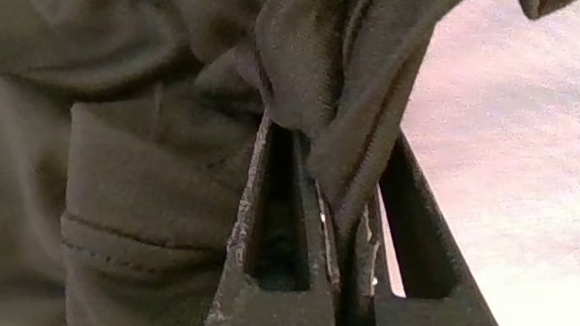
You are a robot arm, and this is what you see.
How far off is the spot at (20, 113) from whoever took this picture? The spot at (20, 113) sits about 184 millimetres away.
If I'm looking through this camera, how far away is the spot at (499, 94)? 248 millimetres from the camera.
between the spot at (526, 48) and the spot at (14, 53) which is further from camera The spot at (526, 48) is further.
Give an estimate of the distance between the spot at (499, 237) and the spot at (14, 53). Roughly 197 millimetres in a straight line.
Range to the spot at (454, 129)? Roughly 250 millimetres.
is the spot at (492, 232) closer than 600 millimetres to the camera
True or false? True
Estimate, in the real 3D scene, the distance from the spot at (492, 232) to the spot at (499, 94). About 57 millimetres apart.
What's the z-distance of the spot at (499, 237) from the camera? Close to 255 millimetres.
